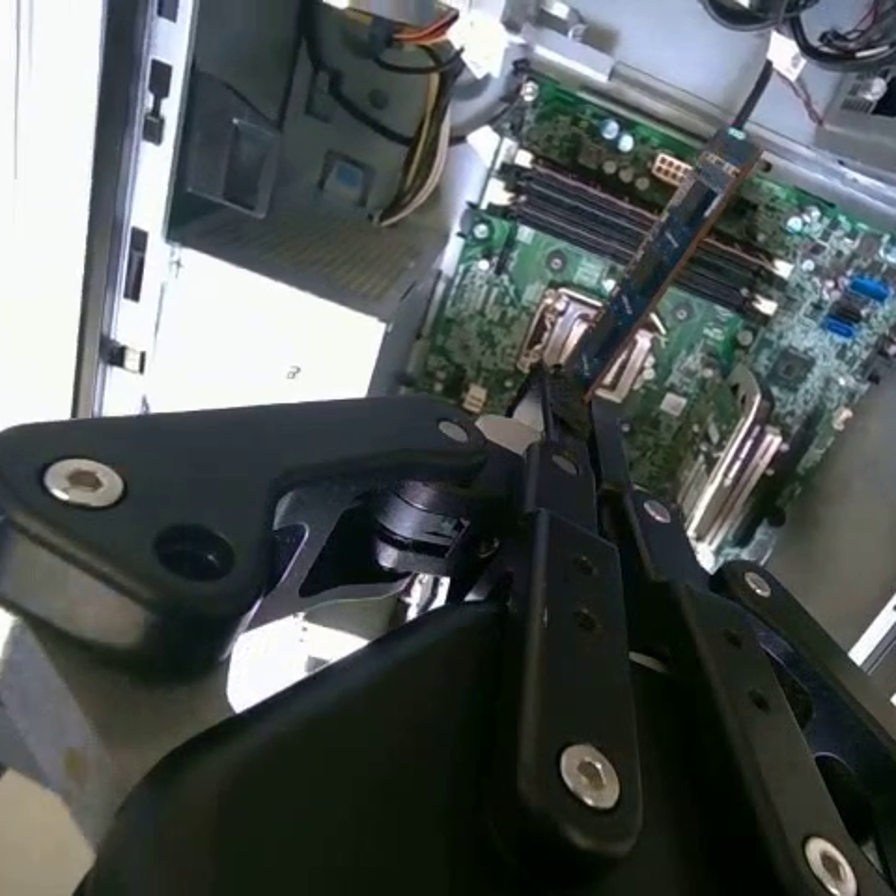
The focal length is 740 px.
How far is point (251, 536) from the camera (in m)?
0.072
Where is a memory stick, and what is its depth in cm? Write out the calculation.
Location: (667, 254)
Edges: (577, 381), (743, 135)
Size in the image = √((743 - 577)² + (381 - 135)²) = 297 px
Physical size ≈ 6.3 cm
Depth = focal length · physical size / size in the image = 740 · 6.3 / 297 = 15.7 cm
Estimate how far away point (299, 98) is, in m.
0.374
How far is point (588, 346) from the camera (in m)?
0.171
